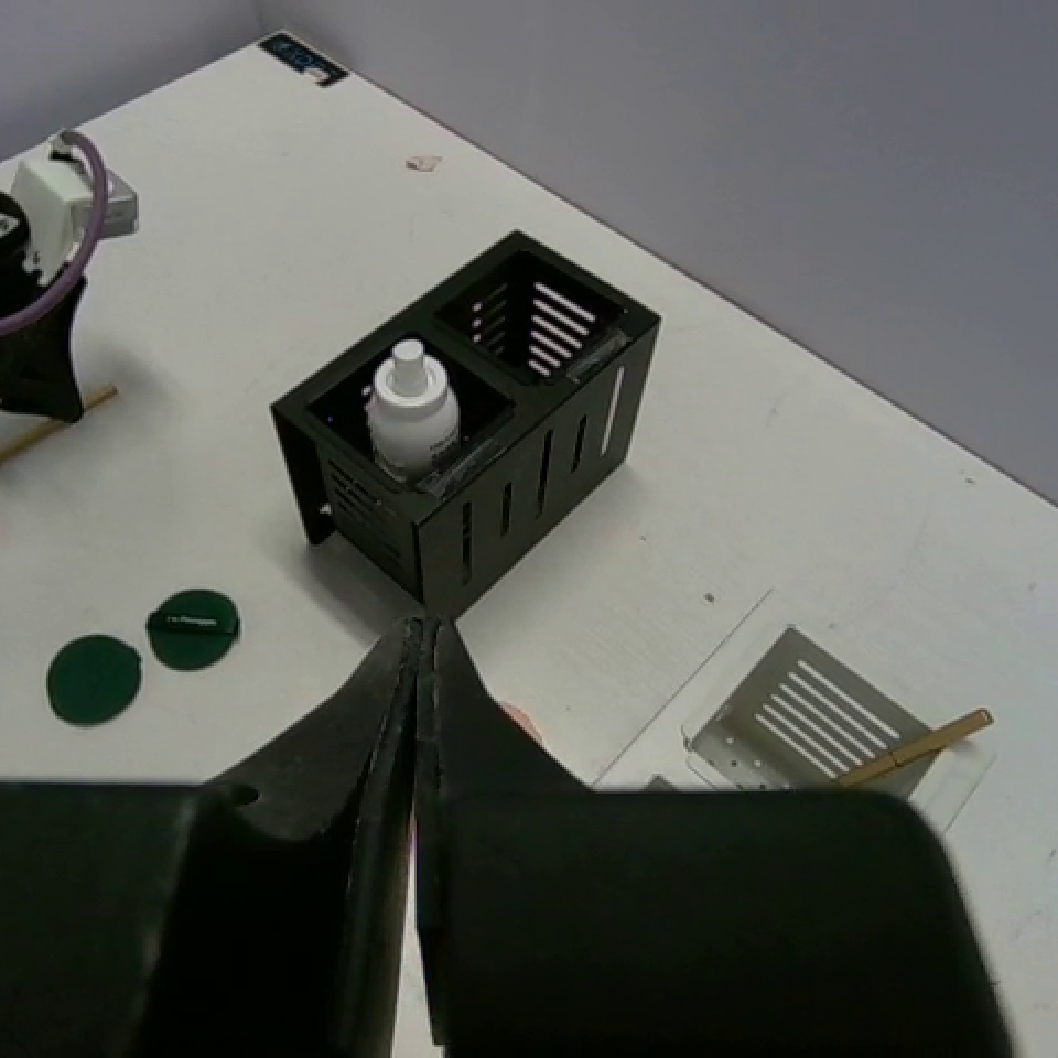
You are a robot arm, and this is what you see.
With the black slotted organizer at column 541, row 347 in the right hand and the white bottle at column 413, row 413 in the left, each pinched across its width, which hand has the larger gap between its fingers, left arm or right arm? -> right arm
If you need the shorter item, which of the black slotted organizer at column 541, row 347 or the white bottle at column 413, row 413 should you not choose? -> the black slotted organizer
